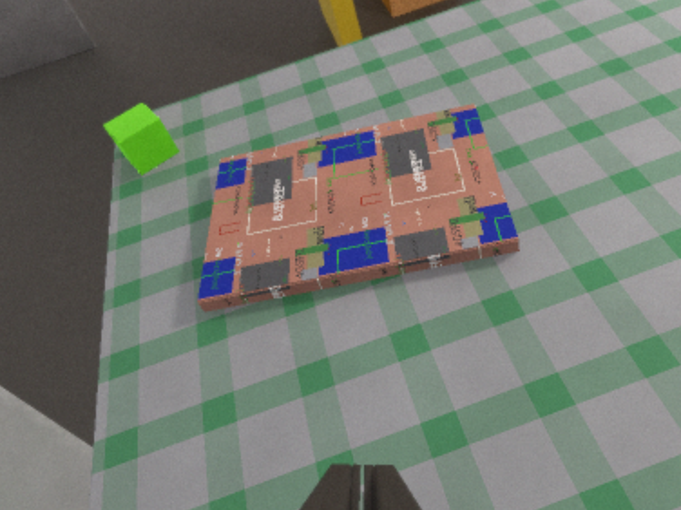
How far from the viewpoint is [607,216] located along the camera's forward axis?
0.343 metres

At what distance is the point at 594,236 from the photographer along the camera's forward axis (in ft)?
1.104

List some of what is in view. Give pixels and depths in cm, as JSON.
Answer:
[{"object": "book", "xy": [354, 208], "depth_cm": 38.7}, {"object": "cube", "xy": [142, 138], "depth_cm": 47.1}]

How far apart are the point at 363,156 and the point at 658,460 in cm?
26.3

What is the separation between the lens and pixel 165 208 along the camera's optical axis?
17.87 inches

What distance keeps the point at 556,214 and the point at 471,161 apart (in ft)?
0.223

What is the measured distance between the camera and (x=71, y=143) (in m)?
1.792

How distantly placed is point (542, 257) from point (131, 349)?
10.13 inches

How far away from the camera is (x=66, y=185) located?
65.31 inches

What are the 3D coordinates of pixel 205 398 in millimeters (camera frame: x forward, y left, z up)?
(338, 75, -80)

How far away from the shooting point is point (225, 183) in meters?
0.438

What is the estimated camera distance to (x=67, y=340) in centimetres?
128.7

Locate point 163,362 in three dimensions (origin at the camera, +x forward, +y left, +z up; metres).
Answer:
(0.362, 0.105, -0.064)

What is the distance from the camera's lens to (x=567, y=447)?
0.880 ft
